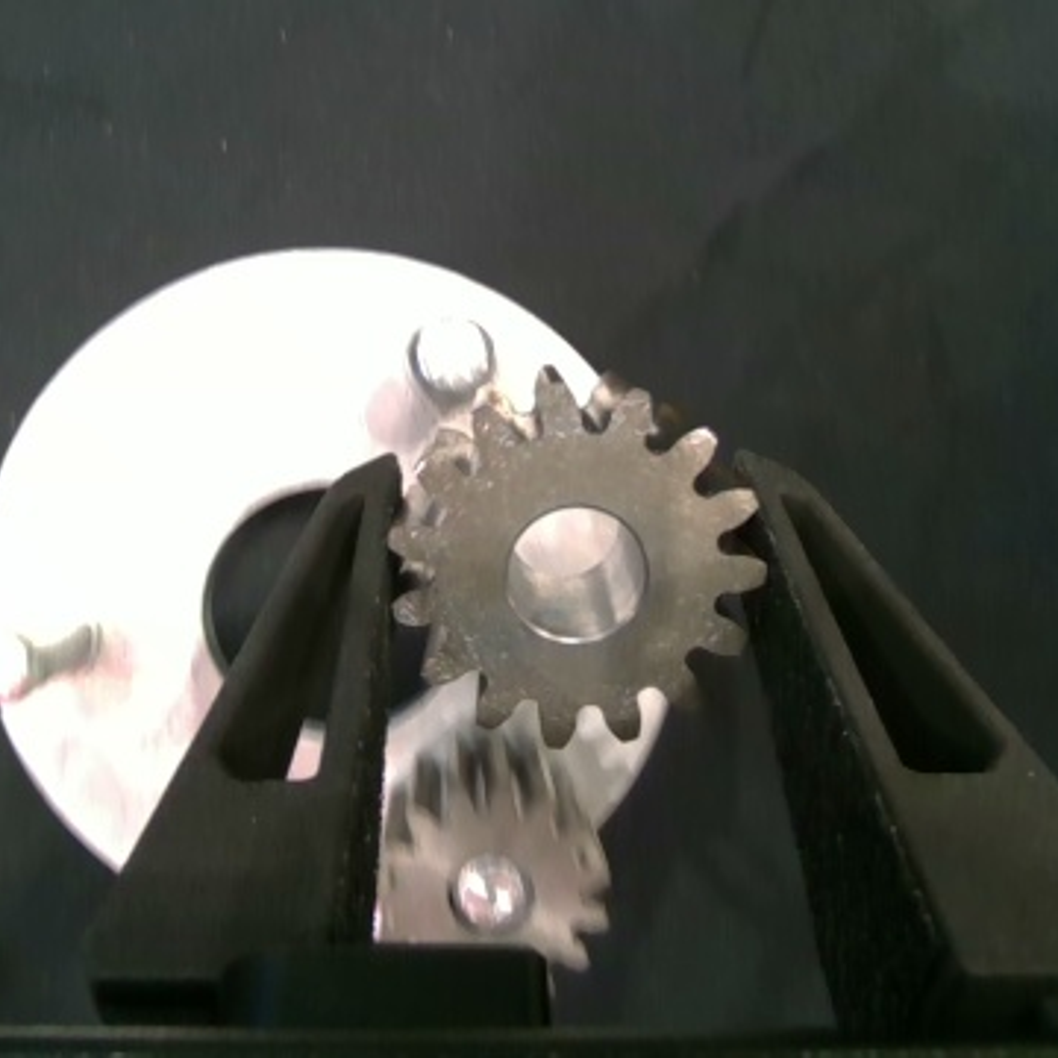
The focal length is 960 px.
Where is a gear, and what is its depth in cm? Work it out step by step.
Pixel: (551, 489)
Edge pixels: (423, 673), (713, 451)
Size in the image = √((713 - 423)² + (673 - 451)²) = 365 px
Real size ≈ 3.9 cm
Distance = focal length · real size / size in the image = 960 · 3.9 / 365 = 10.3 cm
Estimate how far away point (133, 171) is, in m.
0.186
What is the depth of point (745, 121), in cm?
18.6
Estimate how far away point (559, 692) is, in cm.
10.7
